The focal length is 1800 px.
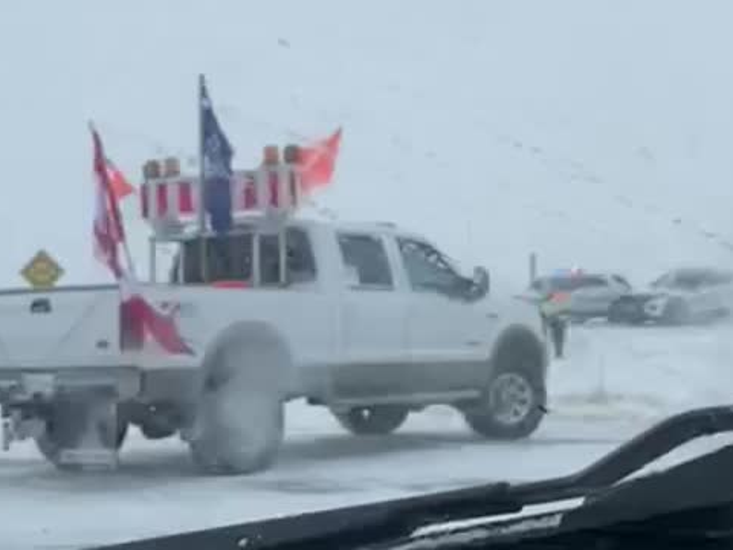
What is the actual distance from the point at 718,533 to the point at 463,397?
36.8 ft

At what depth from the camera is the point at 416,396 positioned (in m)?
13.5

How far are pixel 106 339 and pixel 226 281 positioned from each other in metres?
2.04

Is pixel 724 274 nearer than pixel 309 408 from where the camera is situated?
Yes

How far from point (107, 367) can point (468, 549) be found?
8.41 m

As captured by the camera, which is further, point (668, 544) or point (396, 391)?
point (396, 391)

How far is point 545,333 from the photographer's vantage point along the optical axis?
15000 mm

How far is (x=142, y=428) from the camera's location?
11.9 m

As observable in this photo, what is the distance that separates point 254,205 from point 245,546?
31.4ft

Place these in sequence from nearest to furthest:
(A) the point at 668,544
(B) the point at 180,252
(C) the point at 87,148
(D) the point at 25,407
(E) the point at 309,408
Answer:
(A) the point at 668,544
(D) the point at 25,407
(B) the point at 180,252
(E) the point at 309,408
(C) the point at 87,148

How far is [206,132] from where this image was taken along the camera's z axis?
13045 mm

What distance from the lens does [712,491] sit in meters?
2.82

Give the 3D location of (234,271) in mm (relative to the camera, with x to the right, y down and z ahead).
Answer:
(-960, -28, 13114)

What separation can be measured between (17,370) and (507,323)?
4.36 m

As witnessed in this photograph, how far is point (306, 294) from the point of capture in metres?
12.4

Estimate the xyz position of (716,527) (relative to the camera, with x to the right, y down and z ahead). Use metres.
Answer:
(0.54, 0.39, 2.80)

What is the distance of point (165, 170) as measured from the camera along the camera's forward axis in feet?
44.4

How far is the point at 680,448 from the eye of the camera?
11.5 feet

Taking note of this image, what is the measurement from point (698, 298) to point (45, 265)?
9371 millimetres

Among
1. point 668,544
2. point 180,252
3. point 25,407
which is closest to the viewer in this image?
point 668,544

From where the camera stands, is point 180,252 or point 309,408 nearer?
point 180,252

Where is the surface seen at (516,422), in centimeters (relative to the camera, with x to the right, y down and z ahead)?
(118, 116, 1416)

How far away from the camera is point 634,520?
2830 mm
